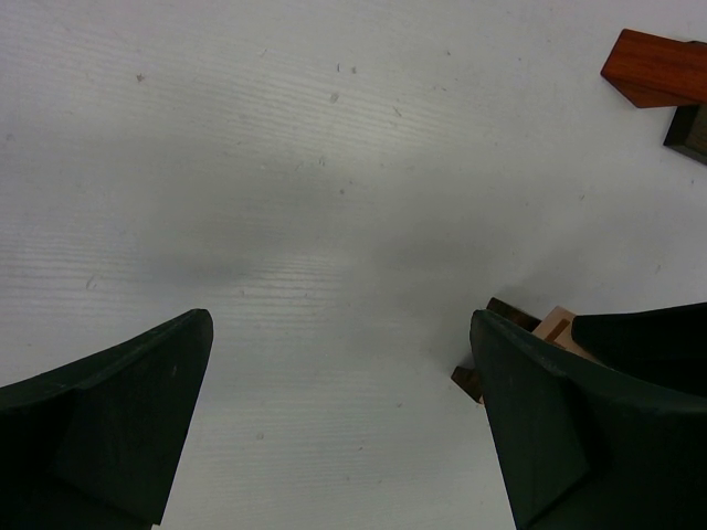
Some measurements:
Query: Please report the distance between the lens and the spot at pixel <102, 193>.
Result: About 18.6 cm
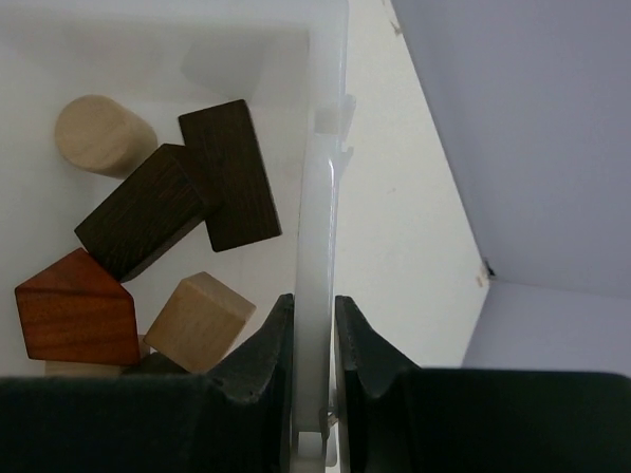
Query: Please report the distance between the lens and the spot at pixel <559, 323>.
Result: About 67.0 cm
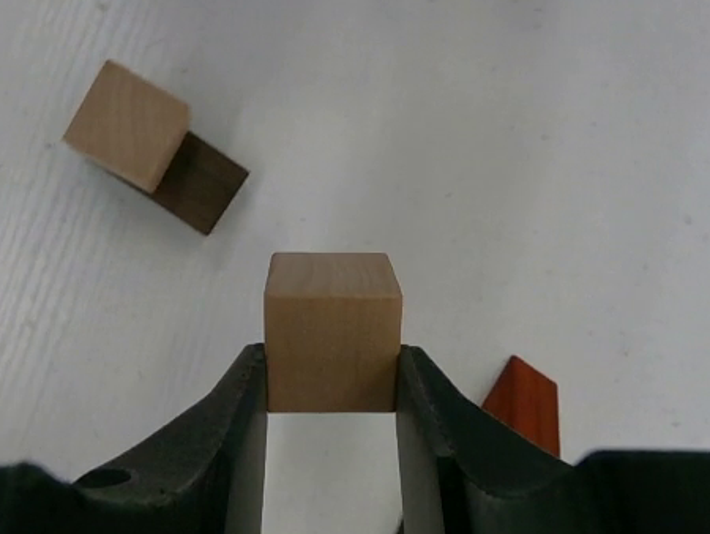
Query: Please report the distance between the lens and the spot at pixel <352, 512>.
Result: About 27.4 cm
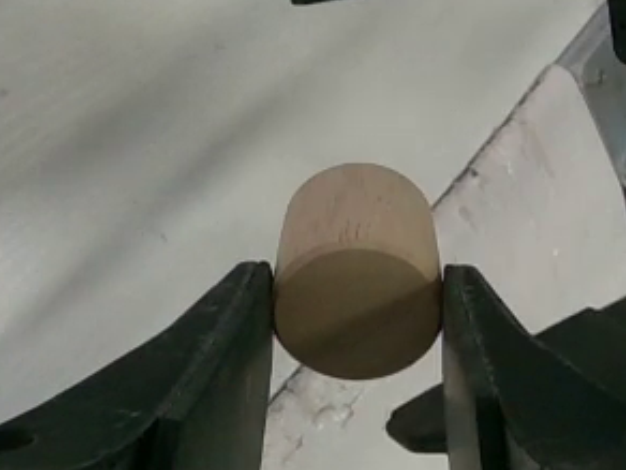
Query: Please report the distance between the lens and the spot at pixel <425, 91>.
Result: About 36.0 cm
